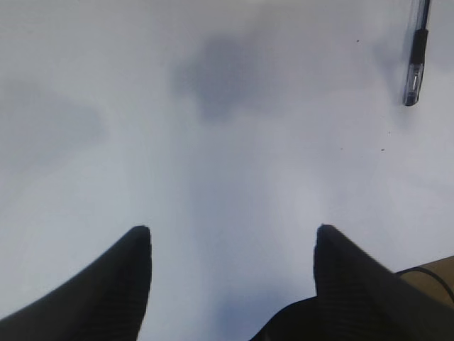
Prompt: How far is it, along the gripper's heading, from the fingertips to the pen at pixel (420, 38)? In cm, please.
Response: 23.0 cm

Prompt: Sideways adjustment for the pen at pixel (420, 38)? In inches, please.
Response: right 6.6 in

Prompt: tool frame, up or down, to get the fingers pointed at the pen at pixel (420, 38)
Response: up

